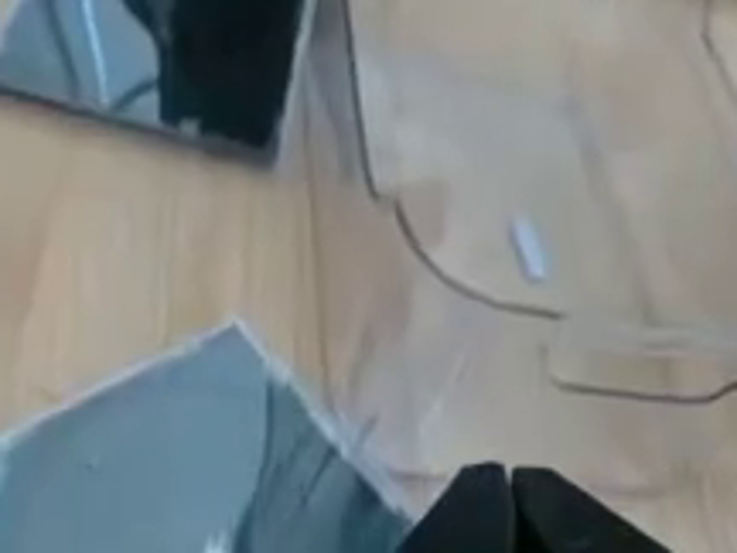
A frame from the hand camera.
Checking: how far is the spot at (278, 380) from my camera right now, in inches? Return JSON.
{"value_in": 15.3}
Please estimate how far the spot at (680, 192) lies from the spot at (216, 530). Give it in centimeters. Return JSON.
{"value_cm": 30.5}
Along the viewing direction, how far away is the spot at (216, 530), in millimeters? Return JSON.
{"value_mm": 344}
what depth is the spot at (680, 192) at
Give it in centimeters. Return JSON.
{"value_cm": 54.0}
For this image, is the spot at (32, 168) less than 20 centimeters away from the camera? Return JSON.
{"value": false}
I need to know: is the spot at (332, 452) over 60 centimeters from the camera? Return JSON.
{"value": false}
